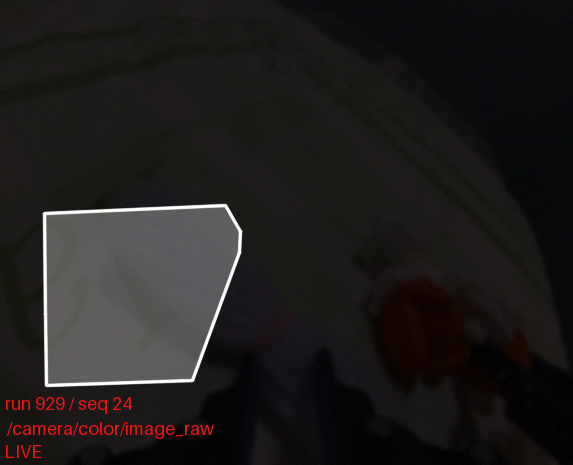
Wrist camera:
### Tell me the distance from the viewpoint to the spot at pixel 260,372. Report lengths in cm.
It's roughly 11.2 cm from the lens.

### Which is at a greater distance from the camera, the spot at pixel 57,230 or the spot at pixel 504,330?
That's the spot at pixel 504,330.

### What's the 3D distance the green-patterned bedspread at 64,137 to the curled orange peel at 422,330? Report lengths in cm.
About 23.0 cm apart.

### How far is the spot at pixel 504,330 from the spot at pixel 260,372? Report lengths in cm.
They're about 15.8 cm apart.

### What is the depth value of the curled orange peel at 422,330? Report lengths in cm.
Estimated at 16.6 cm.

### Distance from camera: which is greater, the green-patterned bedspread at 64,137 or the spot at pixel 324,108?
The spot at pixel 324,108, by depth.

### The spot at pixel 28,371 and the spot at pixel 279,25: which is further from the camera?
The spot at pixel 279,25 is further away.

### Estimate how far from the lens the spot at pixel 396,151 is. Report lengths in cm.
Looks like 38.8 cm.

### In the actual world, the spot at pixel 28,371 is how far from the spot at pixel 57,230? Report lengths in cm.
Somewhere around 6.6 cm.

